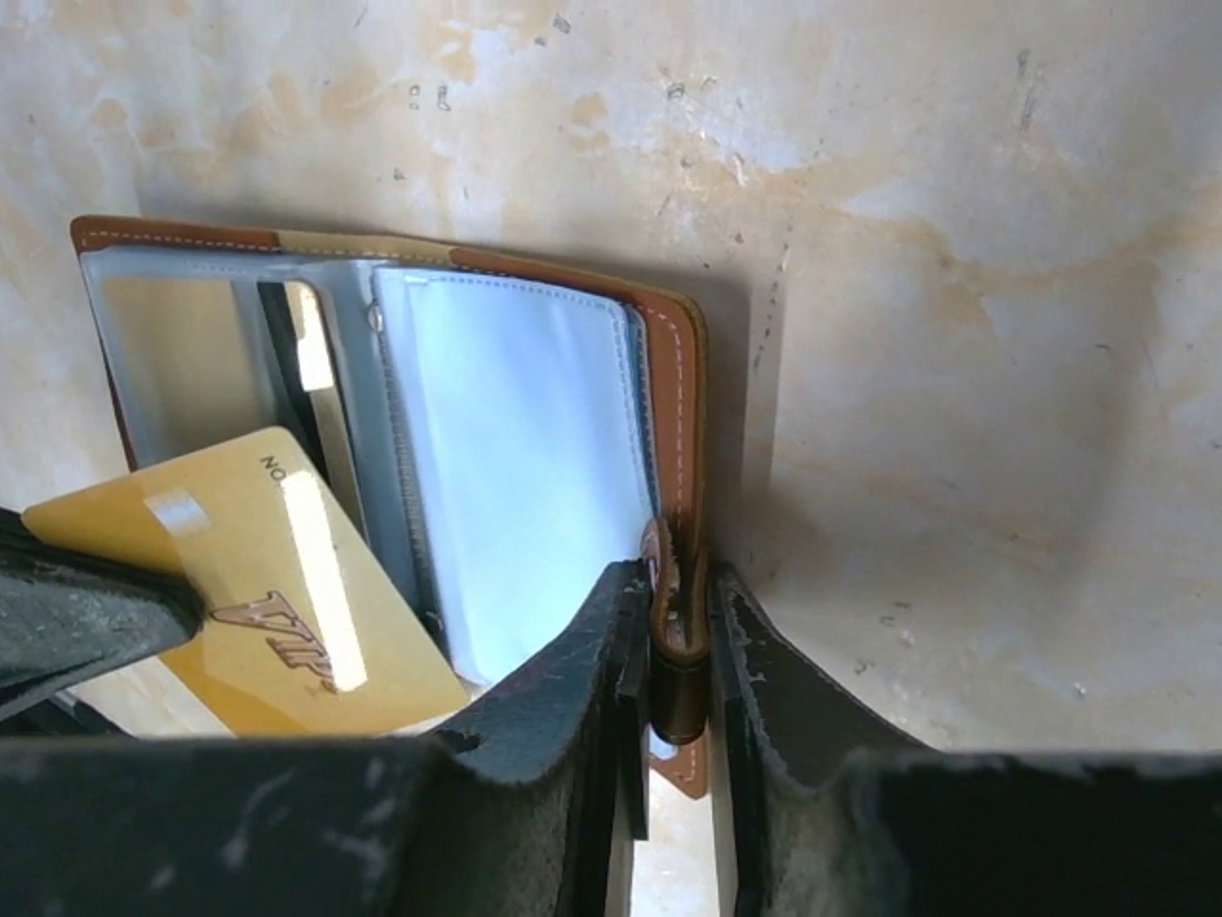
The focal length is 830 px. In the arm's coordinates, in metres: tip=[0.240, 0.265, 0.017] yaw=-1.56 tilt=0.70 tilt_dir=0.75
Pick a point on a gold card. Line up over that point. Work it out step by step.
Gold card: pixel (310, 660)
Going straight down, the gripper lands at: (695, 564)
Error right in the image ≈ -0.083 m
Error up in the image ≈ -0.034 m
Image right, in the arm's axes = (cos(yaw), sin(yaw)) = (cos(-1.56), sin(-1.56)) = (0.011, -1.000)
Image up, in the arm's axes = (-sin(yaw), cos(yaw)) = (1.000, 0.011)
Move = error right × image right + error up × image up = -0.083 × (0.011, -1.000) + (-0.034) × (1.000, 0.011) = (-0.035, 0.083) m
New position = tip + move = (0.240, 0.265) + (-0.035, 0.083) = (0.205, 0.348) m
Length of the move = √((-0.035)² + 0.083²) = 0.090 m
Already lined up (within 0.02 m)? 0.090 ≥ 0.02, so no
